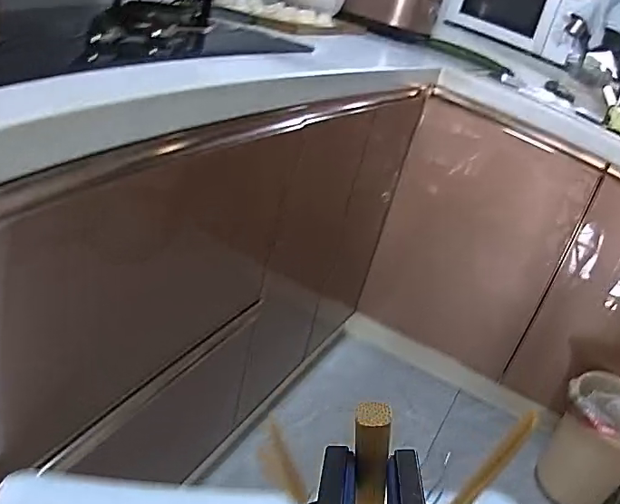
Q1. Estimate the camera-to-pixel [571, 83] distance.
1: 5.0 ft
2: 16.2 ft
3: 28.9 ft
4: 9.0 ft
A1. 1: 5.0 ft

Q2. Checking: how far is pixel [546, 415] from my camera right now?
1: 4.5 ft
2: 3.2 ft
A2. 1: 4.5 ft

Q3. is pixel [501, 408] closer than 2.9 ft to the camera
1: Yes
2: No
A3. 2: No

